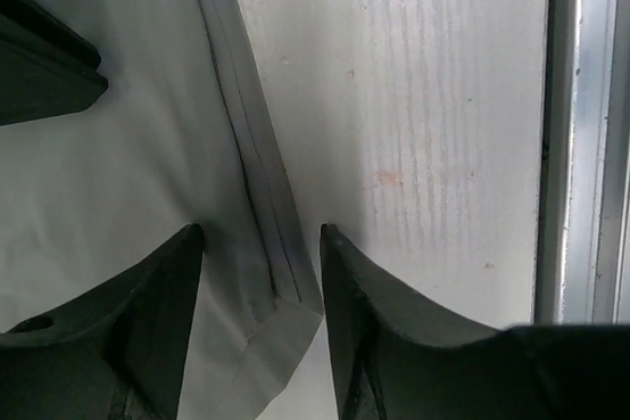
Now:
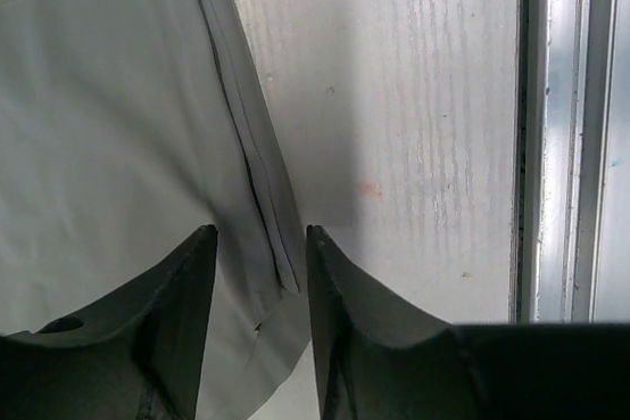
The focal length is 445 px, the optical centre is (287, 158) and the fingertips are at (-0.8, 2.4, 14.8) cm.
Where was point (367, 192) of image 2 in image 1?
[387, 182]
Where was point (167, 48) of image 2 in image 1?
[160, 42]
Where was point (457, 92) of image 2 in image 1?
[483, 74]
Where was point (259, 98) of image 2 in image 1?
[259, 93]
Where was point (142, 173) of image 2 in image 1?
[125, 175]
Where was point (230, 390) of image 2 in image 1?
[215, 405]
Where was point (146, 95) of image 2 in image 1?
[134, 92]
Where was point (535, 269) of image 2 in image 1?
[560, 257]
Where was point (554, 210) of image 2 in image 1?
[581, 196]
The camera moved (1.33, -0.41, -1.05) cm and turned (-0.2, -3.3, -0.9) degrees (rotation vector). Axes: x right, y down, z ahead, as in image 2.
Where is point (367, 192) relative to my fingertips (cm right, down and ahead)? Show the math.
Match in image 1: (387, 182)
Lens distortion: small
With the camera's turn undone = (387, 182) rotated by (0.2, 3.3, 0.9) degrees = (414, 183)
Parallax in x = 414 - 367 = 47 px
Pixels from centre = 414 - 287 = 127 px
Depth = (focal length × move right - pixels from centre × move ahead) / parallax = (445 × 1.33 - 127 × (-1.05)) / 47 = (591.85 - (-133.35)) / 47 = 725.2 / 47 = 15.4 cm
Right of the camera = (x - centre x) × depth / focal length = (367 - 287) × 15.4 / 445 = 2.8 cm
Down from the camera = (y - centre y) × depth / focal length = (192 - 158) × 15.4 / 445 = 1.2 cm
From the fingertips = (right, down, depth) - fingertips = (2.8, 1.2, 15.4) - (-0.8, 2.4, 14.8) = (3.6, -1.2, 0.6) cm
Would the fingertips close on that exact spot? maybe
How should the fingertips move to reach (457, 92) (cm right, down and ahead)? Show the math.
Match in image 1: (483, 74)
Lens distortion: small
With the camera's turn undone = (483, 74) rotated by (0.2, 3.3, 0.9) degrees = (516, 73)
Parallax in x = 516 - 457 = 59 px
Pixels from centre = 516 - 287 = 229 px
Depth = (focal length × move right - pixels from centre × move ahead) / parallax = (445 × 1.33 - 229 × (-1.05)) / 59 = (591.85 - (-240.45)) / 59 = 832.3 / 59 = 14.1 cm
Right of the camera = (x - centre x) × depth / focal length = (457 - 287) × 14.1 / 445 = 5.4 cm
Down from the camera = (y - centre y) × depth / focal length = (92 - 158) × 14.1 / 445 = -2.1 cm
From the fingertips = (right, down, depth) - fingertips = (5.4, -2.1, 14.1) - (-0.8, 2.4, 14.8) = (6.2, -4.5, -0.7) cm
Would the fingertips close on that exact spot? no
